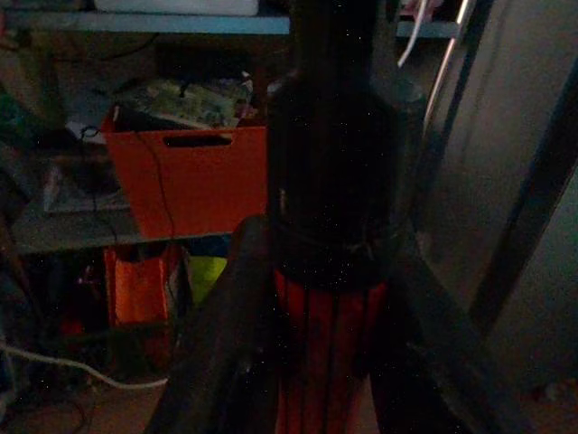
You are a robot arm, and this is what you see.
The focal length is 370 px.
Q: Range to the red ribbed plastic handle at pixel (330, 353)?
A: ~6.9 cm
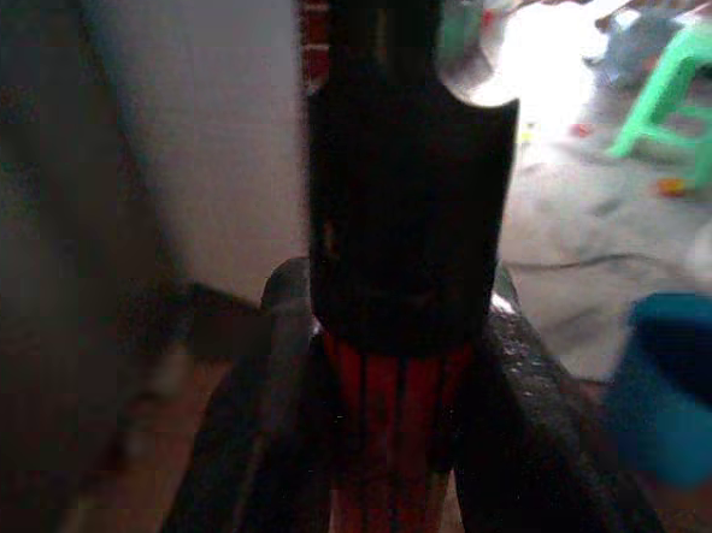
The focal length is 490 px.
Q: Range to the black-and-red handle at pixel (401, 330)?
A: ~5.9 cm
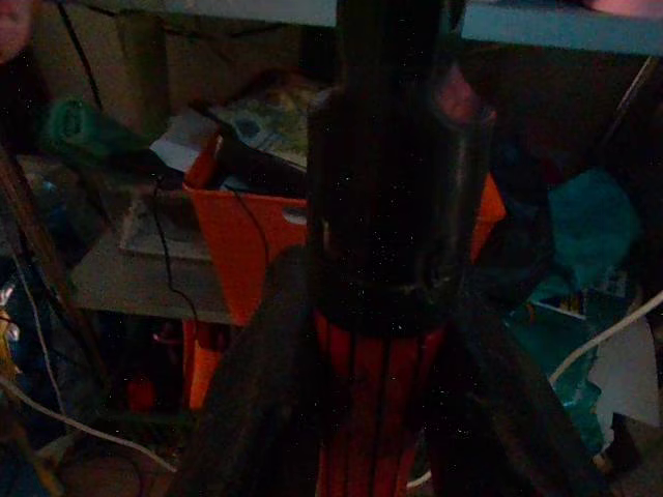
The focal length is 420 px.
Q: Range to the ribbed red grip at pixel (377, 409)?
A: ~6.8 cm
